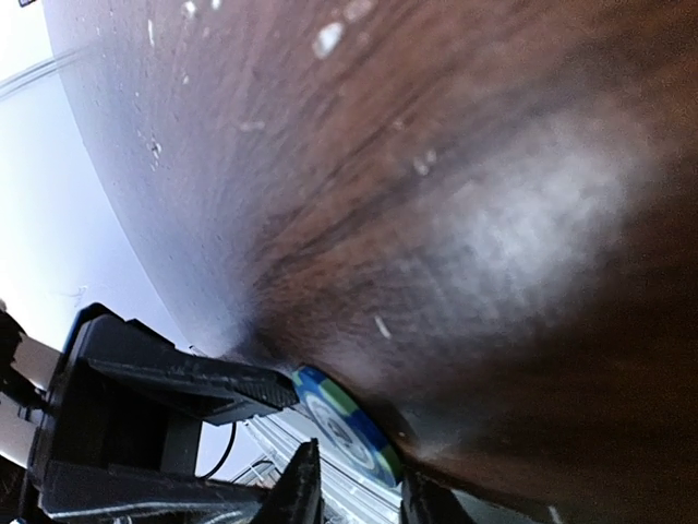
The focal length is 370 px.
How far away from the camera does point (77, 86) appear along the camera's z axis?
0.809 ft

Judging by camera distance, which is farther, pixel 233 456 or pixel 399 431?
pixel 233 456

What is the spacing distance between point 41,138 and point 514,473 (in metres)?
0.898

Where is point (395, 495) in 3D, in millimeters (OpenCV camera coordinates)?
(12, 70, 94)

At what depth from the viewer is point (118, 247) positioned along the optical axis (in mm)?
611

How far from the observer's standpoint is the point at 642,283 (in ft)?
0.065

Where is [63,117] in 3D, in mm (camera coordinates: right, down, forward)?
(-615, -301, 574)

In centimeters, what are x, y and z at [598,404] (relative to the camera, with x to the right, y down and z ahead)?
(2.3, 1.3, 2.7)

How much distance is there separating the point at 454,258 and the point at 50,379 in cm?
15.7

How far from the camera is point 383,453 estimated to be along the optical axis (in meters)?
0.071

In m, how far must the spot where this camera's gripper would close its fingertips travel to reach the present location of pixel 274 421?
0.138

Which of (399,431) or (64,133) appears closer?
(399,431)

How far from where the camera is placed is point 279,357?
0.106 meters

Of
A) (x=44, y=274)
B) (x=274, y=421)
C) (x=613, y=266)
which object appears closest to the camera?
(x=613, y=266)

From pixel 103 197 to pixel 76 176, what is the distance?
0.079 metres

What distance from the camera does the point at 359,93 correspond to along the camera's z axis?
0.101ft

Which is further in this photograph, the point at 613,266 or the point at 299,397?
the point at 299,397

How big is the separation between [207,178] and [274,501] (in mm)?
68

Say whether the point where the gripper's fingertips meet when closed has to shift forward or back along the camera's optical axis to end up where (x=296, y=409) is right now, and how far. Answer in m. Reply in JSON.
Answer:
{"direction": "forward", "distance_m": 0.045}

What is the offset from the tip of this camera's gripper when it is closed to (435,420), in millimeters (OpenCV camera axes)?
(11, -30, -40)

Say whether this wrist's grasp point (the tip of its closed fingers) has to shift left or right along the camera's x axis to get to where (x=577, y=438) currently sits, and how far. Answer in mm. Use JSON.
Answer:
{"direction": "right", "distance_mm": 22}

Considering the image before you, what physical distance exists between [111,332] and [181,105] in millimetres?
87

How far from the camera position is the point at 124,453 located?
110 millimetres

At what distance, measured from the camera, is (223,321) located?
0.151 meters

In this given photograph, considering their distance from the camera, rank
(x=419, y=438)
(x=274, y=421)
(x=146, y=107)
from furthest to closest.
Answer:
1. (x=274, y=421)
2. (x=146, y=107)
3. (x=419, y=438)

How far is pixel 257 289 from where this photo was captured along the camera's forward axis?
0.084 meters

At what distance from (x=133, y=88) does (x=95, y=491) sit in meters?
0.119
